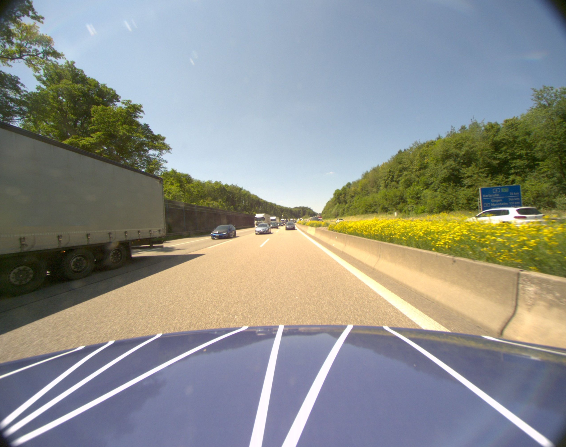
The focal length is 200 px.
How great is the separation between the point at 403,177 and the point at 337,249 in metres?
55.8

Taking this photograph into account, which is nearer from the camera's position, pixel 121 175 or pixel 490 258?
pixel 490 258

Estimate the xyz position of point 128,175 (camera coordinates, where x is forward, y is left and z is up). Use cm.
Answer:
(822, 627, 193)

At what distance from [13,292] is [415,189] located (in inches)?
2392

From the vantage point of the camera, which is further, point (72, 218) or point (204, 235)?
point (204, 235)

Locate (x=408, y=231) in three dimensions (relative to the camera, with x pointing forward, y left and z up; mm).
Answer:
(5695, -3514, -226)

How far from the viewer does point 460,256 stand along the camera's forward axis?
12.3 ft

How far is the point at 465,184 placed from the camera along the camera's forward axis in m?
35.8

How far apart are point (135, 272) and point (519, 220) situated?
20.2m

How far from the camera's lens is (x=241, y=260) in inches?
357

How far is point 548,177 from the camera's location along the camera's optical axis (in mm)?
31045

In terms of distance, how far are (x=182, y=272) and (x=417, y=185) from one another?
56.8 metres

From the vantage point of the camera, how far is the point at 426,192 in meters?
49.6

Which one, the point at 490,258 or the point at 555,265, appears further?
the point at 490,258

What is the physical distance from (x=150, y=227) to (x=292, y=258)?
21.8 ft

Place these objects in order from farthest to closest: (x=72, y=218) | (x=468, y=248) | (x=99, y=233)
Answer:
(x=99, y=233)
(x=72, y=218)
(x=468, y=248)

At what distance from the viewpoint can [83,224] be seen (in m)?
6.26

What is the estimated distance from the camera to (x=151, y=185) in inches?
377

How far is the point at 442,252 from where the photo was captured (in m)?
4.02

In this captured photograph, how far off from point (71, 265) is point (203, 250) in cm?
692

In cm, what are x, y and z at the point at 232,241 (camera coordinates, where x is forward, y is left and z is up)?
(1839, 459, -166)

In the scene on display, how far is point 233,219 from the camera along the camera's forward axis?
180ft

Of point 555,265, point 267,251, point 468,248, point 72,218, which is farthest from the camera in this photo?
point 267,251
